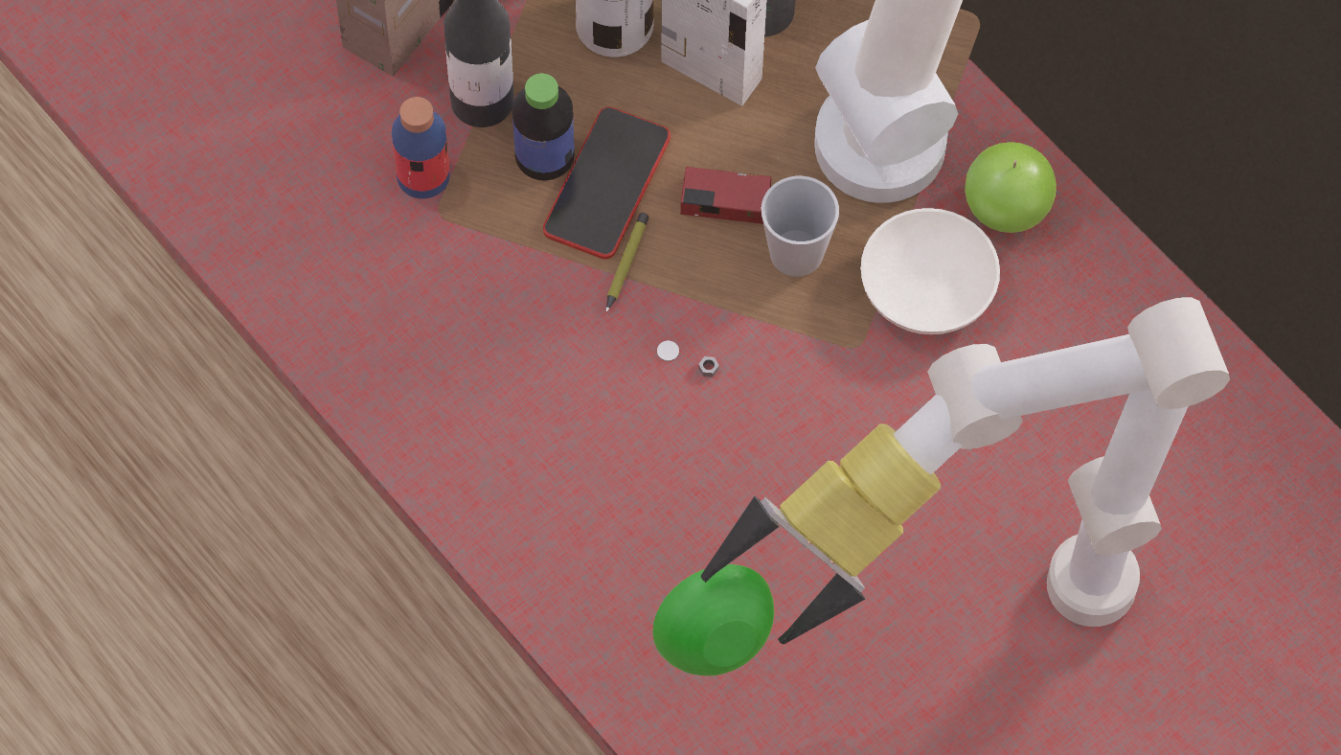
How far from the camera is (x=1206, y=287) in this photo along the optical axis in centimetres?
415.1

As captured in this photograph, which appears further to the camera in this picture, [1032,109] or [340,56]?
[1032,109]

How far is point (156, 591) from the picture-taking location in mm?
4286

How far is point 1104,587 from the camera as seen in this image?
10.586ft

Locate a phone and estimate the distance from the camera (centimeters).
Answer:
(606, 182), 344.7 centimeters

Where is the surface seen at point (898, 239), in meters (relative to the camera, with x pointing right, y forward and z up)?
(0.211, 3.416, 0.128)

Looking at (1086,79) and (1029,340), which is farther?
(1086,79)

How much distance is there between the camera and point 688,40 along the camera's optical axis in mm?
3448

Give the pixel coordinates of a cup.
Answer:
(799, 223)

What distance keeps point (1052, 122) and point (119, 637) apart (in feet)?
4.00

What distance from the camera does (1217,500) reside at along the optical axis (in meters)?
3.32

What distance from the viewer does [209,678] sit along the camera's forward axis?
4.24m

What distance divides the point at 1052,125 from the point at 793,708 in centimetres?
119.3

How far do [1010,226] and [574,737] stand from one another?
42.12 inches

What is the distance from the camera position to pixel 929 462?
3.04 metres

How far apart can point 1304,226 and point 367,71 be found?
3.360 feet

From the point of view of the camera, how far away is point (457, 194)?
11.317 feet

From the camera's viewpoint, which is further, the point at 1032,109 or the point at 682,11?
the point at 1032,109

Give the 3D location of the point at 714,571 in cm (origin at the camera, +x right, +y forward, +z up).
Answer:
(3.6, 304.2, -15.9)
